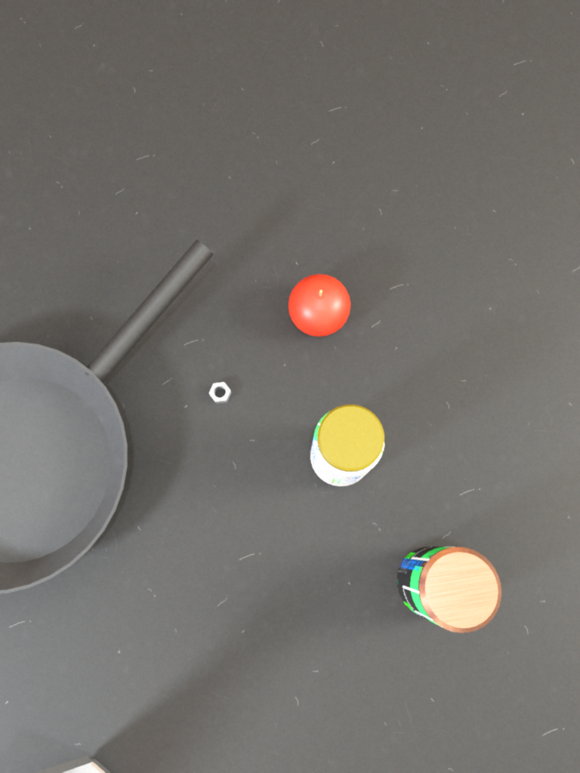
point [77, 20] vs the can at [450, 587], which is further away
point [77, 20]
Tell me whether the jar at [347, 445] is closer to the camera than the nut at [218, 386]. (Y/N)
Y
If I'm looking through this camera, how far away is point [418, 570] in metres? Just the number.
0.547
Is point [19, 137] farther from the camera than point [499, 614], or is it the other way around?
point [19, 137]
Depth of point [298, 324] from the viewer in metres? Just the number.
0.668
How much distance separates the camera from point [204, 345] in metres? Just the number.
0.700
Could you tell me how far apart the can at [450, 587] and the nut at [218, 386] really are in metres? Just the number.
0.302
